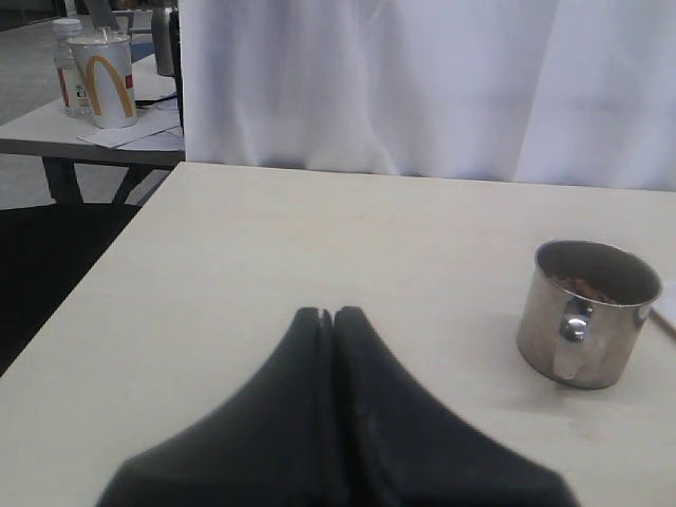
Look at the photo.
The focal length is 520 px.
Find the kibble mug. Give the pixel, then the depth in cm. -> <587, 311>, 33 centimeters
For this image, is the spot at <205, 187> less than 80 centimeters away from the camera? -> Yes.
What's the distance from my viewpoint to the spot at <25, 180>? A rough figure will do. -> 244 centimeters.
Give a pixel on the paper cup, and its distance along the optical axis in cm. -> <105, 78>, 81 centimeters
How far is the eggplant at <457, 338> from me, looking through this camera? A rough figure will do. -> Not in this picture.
